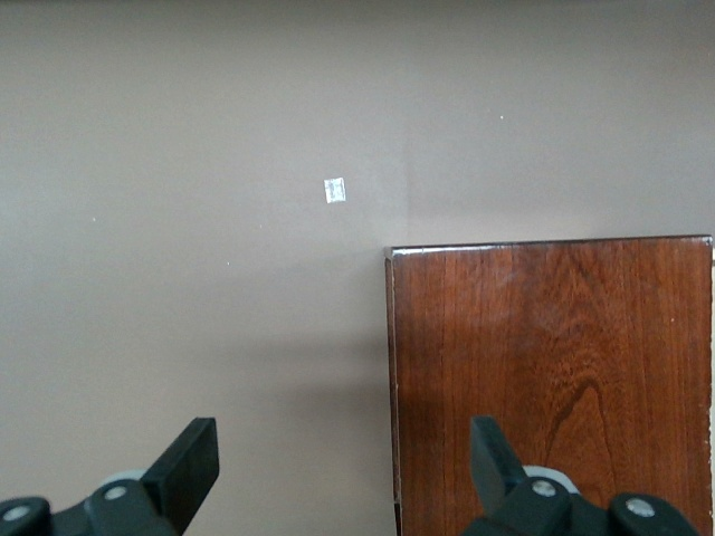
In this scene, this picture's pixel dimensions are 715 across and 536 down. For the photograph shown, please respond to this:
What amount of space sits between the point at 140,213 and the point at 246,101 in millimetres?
201

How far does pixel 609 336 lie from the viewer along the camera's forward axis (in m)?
0.35

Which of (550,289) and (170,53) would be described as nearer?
(550,289)

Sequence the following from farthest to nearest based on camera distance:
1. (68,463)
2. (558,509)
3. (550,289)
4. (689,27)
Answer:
(68,463)
(689,27)
(550,289)
(558,509)

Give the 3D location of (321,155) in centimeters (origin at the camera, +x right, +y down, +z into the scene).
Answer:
(-5.1, -15.0, 55.5)

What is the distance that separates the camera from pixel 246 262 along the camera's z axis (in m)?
0.56

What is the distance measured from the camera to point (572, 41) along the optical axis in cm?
54.4

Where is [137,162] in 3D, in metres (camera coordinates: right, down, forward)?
(-0.290, -0.143, 0.558)

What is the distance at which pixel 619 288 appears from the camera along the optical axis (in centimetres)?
34.7

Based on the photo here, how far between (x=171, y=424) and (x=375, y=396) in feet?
0.91

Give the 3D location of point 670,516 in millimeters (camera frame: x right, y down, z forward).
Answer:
(67, 52, 92)

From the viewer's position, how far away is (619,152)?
0.55 meters

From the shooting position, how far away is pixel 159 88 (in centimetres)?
55.3

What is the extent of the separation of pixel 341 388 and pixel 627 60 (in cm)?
55.7

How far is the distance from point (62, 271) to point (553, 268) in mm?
592

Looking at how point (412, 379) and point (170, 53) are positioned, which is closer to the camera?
point (412, 379)

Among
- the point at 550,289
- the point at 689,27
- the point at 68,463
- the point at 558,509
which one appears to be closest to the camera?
the point at 558,509

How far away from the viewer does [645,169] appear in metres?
0.55

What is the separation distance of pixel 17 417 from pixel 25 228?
254 millimetres

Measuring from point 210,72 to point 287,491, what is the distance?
560mm

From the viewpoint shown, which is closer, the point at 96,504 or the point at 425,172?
the point at 96,504

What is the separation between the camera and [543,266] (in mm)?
346

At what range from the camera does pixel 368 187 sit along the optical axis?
0.56 meters
